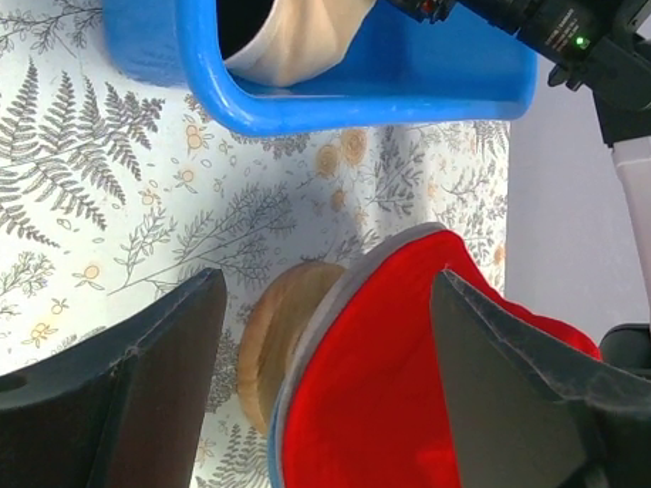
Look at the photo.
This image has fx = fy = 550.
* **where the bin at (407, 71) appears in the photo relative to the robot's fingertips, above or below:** Above
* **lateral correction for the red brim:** Right
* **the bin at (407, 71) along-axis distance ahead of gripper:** 38.3 cm
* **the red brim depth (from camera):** 32.0 cm
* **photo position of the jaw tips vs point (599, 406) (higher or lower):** Higher
